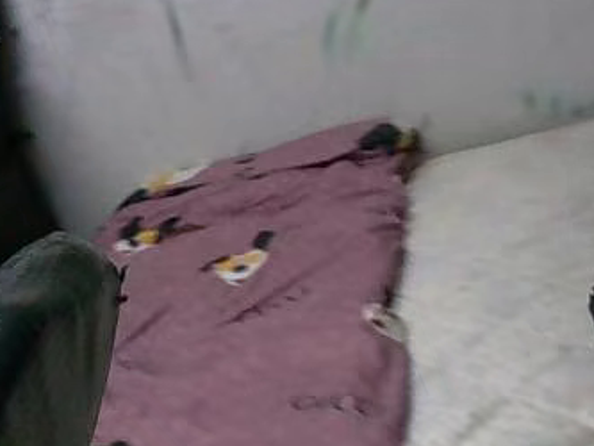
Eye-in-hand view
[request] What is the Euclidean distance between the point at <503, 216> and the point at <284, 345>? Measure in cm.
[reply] About 39.2 centimetres
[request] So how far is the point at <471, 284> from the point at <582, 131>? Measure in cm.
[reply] About 49.9 centimetres
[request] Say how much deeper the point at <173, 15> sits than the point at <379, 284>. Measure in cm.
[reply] About 46.4 centimetres
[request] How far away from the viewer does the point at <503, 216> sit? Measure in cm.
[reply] About 102.7 centimetres
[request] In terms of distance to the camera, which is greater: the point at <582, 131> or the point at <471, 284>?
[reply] The point at <582, 131>
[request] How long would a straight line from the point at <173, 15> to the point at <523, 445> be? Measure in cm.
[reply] About 104.7 centimetres
